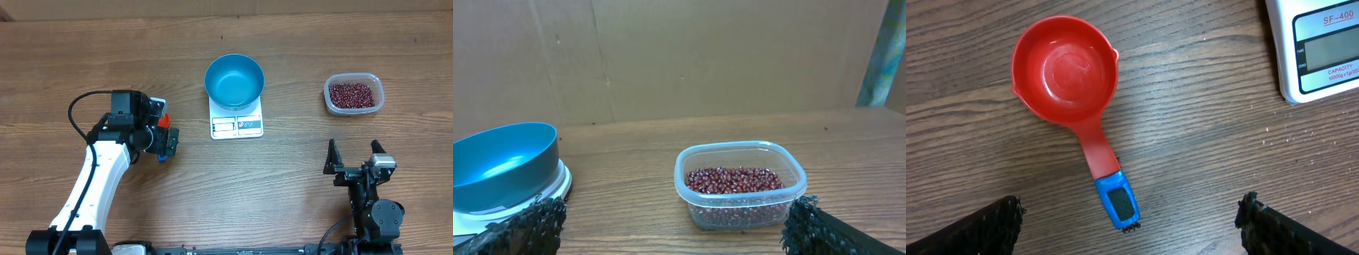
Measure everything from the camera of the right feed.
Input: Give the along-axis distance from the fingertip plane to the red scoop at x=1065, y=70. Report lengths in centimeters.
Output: Around 9.3 centimeters.
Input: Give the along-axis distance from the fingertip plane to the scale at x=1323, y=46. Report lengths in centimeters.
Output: Around 10.0 centimeters.
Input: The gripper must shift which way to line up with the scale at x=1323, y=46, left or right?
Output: Right.
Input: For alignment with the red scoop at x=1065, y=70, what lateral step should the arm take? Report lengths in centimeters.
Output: Left: 4.7 centimeters.
